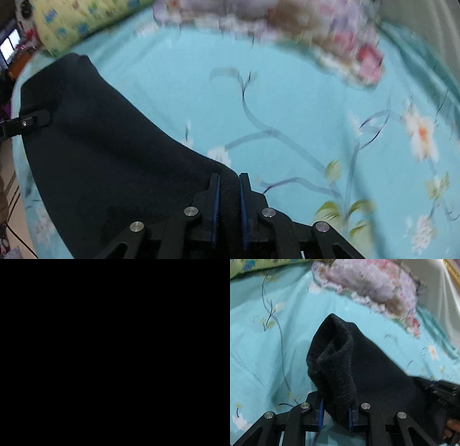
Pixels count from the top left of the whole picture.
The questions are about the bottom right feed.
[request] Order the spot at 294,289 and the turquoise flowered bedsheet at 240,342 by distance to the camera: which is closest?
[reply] the turquoise flowered bedsheet at 240,342
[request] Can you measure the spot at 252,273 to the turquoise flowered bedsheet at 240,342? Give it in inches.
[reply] approx 7.8 inches
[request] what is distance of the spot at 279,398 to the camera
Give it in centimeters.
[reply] It's roughly 11.7 centimeters from the lens.
